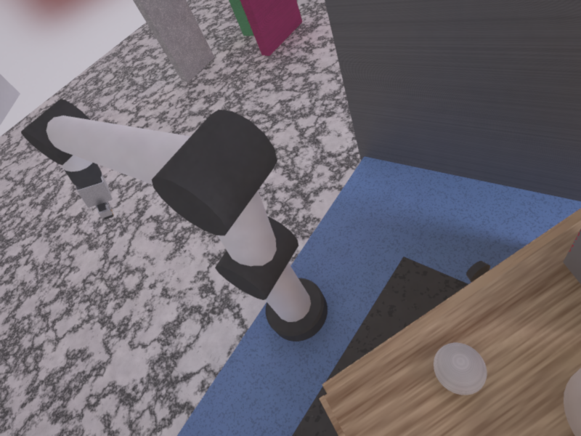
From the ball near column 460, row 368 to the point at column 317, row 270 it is 16.5 inches.
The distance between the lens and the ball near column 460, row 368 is 10.4 inches.
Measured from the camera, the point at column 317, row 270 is 26.6 inches away.
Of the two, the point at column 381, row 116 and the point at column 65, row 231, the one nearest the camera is the point at column 381, row 116.
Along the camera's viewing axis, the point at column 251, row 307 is 56.4 inches out.
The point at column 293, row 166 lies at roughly 73.6 inches from the camera.
